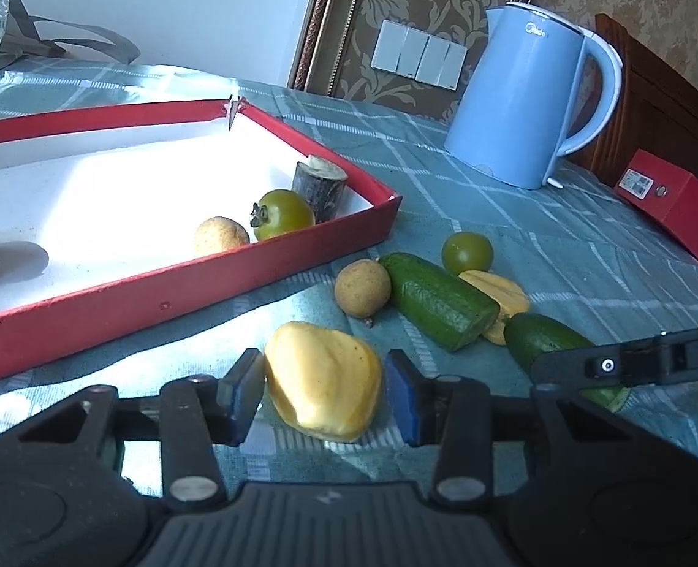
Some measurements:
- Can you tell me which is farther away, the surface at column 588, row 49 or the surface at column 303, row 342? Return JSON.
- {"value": "surface at column 588, row 49"}
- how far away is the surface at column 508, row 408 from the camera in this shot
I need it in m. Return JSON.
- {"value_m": 0.095}
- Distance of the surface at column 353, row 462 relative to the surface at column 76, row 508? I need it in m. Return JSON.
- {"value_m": 0.120}
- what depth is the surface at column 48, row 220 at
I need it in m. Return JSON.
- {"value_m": 0.206}
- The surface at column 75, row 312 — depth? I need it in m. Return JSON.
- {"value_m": 0.137}
